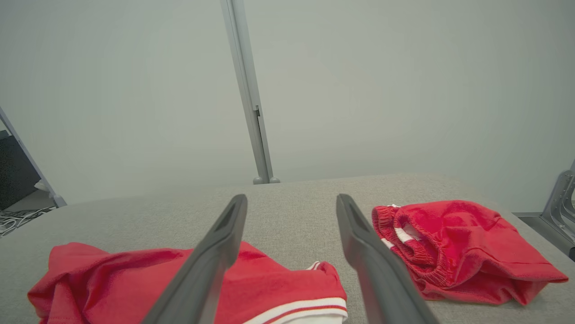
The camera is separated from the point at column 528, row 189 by 726 mm.
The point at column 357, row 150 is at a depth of 744 mm.
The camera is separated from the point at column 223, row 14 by 622 mm.
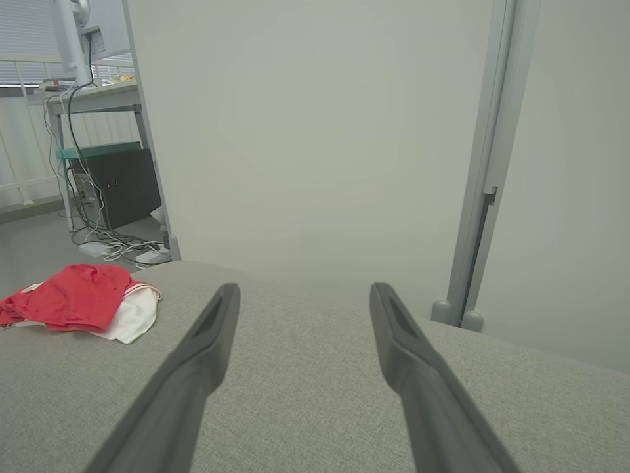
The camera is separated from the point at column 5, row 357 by 376 mm.
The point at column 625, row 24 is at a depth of 464 mm.
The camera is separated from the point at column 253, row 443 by 258 mm.
